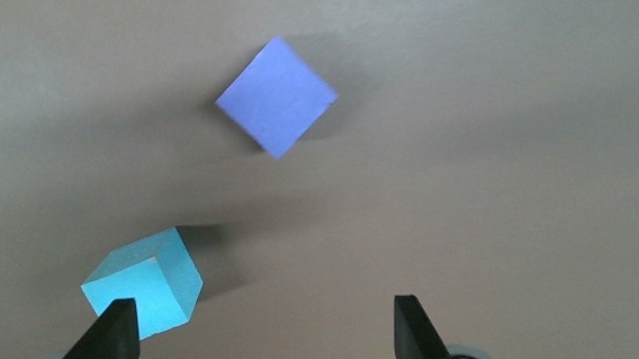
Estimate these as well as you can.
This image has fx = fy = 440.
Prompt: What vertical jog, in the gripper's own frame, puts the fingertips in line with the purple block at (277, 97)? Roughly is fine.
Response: 8 centimetres up

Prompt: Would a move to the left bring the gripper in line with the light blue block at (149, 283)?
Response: yes

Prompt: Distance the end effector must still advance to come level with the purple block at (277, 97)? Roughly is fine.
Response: 14 centimetres

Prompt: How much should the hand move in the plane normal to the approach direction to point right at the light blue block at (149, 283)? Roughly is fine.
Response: 9 centimetres left / 6 centimetres down

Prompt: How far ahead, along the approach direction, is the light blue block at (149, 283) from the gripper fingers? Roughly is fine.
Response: 15 centimetres

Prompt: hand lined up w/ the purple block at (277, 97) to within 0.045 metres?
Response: no

